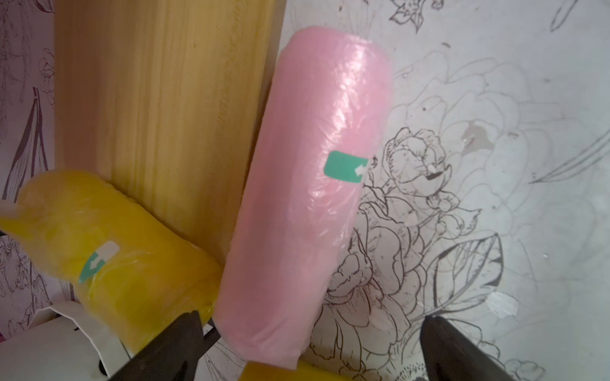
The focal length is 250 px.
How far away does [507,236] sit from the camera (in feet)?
0.363

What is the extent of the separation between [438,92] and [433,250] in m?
0.070

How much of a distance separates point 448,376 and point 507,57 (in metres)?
0.117

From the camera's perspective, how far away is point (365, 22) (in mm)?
122

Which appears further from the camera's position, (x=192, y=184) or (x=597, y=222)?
(x=192, y=184)

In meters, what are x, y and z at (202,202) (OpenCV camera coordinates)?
(-0.066, 0.007, 0.166)

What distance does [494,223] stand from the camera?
112 mm

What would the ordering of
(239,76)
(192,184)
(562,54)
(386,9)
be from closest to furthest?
(562,54), (386,9), (239,76), (192,184)

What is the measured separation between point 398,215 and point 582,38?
0.094 metres

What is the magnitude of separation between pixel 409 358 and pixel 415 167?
96 millimetres

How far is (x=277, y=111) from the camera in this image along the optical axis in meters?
0.105

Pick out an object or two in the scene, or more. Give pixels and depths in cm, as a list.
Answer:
- shelf (165, 92): 16.6 cm

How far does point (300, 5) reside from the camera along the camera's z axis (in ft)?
0.438

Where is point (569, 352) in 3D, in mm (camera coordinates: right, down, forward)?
(114, 65, 107)

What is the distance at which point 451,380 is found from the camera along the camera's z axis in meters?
0.084

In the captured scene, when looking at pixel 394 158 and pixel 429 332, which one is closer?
pixel 429 332

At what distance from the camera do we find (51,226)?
0.501ft

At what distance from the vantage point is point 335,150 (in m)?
0.097
